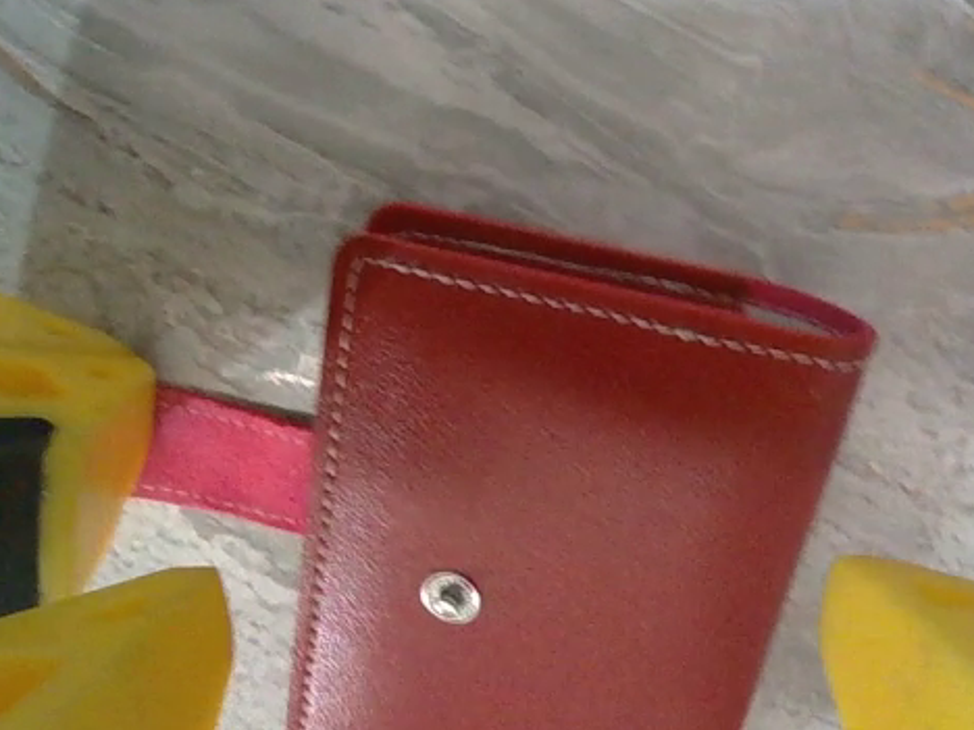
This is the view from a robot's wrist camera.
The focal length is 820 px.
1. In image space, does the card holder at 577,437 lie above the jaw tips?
Yes.
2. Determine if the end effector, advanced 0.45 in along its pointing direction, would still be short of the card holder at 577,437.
Yes.
